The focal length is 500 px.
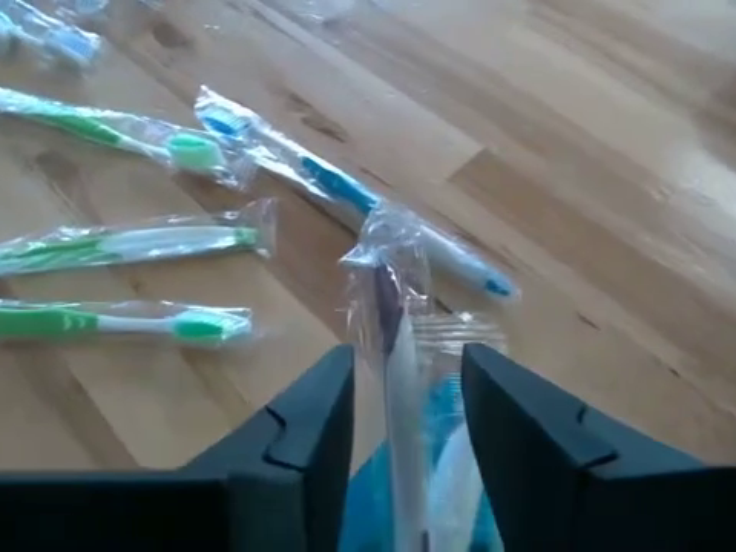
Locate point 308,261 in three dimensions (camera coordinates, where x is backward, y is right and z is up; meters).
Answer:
(-0.235, -0.028, 0.007)

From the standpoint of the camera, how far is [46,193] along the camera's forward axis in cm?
25.7

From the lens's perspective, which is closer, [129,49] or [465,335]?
[465,335]

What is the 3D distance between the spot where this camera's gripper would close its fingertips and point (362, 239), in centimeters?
13.4

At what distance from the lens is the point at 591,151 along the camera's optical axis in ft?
0.900

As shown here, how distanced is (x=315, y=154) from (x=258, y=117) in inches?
1.79

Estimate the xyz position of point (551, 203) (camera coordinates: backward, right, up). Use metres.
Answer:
(-0.254, 0.094, 0.037)

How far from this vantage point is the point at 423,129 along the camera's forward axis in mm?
283

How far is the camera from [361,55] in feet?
1.043

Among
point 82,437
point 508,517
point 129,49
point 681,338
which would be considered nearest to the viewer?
point 508,517

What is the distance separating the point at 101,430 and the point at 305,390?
15.4 centimetres

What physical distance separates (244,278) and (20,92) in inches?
7.93

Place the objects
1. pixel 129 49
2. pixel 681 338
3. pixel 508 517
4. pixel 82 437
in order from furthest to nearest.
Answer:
pixel 129 49, pixel 681 338, pixel 82 437, pixel 508 517

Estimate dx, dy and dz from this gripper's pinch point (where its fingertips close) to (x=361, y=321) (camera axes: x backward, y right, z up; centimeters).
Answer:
(-10.9, -1.4, -0.2)

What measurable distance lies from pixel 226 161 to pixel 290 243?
0.062 meters

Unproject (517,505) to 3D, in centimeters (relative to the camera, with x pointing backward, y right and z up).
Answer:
(-7.7, 2.3, -3.6)

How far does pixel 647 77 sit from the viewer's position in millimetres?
308

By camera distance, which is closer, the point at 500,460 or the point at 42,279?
the point at 500,460

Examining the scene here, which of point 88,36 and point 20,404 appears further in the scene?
point 88,36

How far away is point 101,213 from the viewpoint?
0.818 feet

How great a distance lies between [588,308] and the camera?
22.2 cm

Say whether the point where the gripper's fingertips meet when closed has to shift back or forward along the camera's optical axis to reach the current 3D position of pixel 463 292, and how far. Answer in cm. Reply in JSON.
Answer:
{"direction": "forward", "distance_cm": 11.8}

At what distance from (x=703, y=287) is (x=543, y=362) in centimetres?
8.9

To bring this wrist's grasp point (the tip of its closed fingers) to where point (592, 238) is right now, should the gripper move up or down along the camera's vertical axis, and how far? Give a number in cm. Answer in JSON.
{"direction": "up", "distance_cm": 3.7}

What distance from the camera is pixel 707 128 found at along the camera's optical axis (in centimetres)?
28.4

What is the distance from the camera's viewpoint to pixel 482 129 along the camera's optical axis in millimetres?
283

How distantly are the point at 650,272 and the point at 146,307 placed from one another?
0.231 metres
